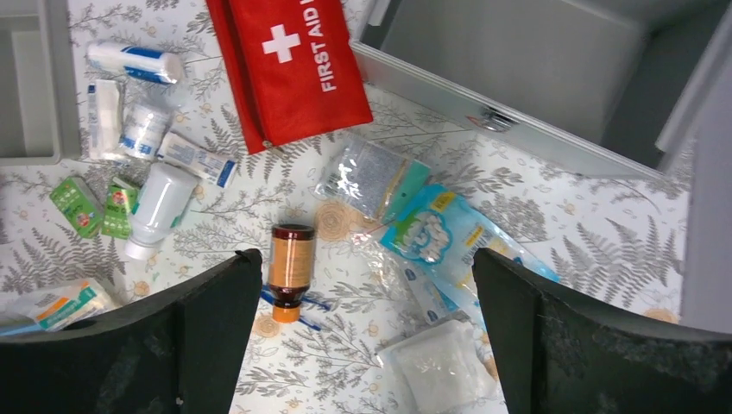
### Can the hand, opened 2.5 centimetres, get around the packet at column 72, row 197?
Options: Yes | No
No

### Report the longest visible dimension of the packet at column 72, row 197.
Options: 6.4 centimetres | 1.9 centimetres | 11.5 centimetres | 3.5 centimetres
6.4 centimetres

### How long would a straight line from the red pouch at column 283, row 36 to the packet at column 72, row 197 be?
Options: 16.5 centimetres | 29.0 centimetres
29.0 centimetres

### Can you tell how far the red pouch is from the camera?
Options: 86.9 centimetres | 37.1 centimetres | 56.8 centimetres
37.1 centimetres

